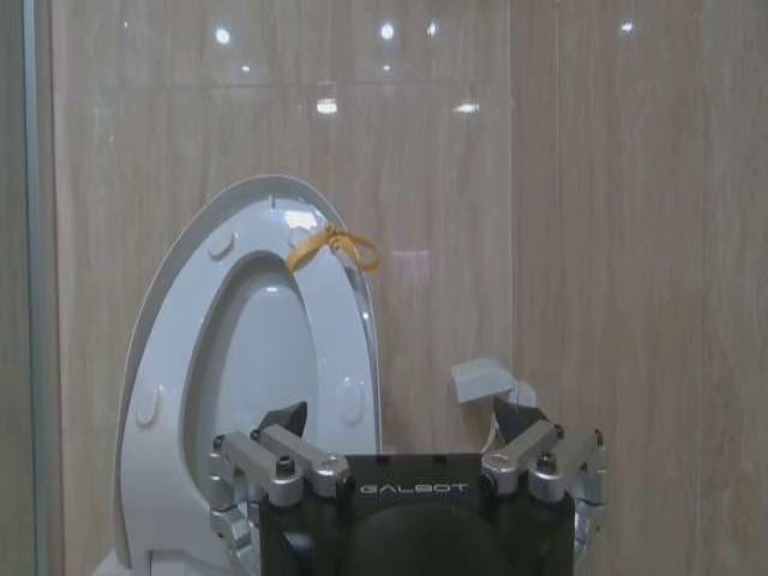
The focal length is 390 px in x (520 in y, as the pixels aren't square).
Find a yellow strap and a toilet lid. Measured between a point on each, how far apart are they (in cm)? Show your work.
Yellow strap: pixel (337, 239), depth ~ 61.5 cm
Toilet lid: pixel (238, 339), depth ~ 63.2 cm
Difference across the image ~ 20.4 cm
Depth difference = 63.2 - 61.5 = 1.7 cm
Distance = sqrt(difference across the image**2 + depth difference**2) = sqrt(20.4**2 + 1.7**2) = 20.5 cm
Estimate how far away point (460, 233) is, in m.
0.89
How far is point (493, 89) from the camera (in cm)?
89.2
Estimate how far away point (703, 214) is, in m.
0.34
